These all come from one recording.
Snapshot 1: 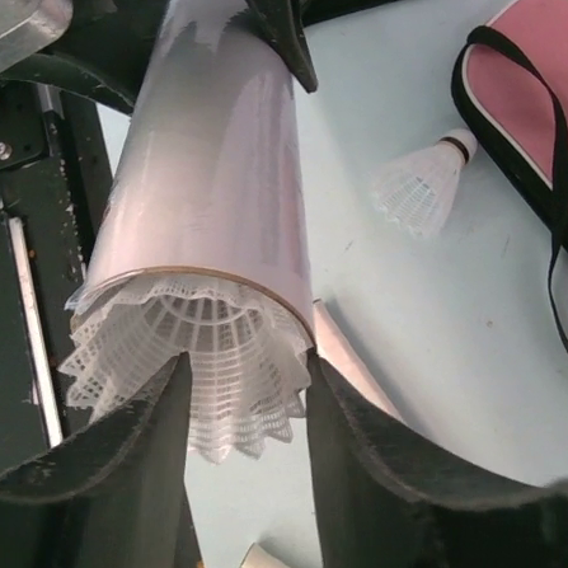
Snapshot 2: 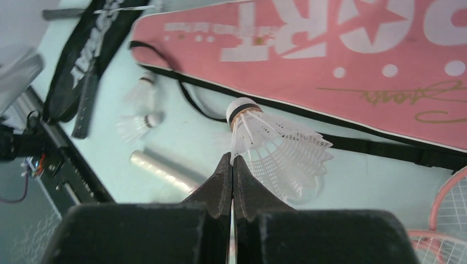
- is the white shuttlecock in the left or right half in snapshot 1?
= right
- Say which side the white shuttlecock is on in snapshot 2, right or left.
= left
